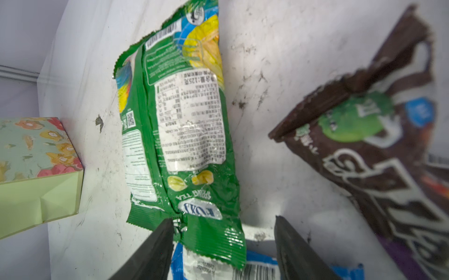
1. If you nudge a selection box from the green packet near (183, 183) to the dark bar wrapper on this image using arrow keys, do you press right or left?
right
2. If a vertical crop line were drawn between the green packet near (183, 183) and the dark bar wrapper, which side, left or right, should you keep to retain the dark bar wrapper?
right
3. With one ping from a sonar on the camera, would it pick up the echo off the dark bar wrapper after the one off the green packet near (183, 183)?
no
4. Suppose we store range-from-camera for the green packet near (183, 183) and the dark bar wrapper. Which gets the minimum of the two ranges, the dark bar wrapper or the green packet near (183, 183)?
the dark bar wrapper
